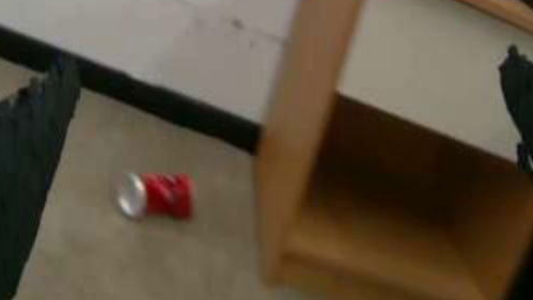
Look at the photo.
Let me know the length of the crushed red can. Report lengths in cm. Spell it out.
twelve centimetres
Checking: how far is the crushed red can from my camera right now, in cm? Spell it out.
eighty-four centimetres
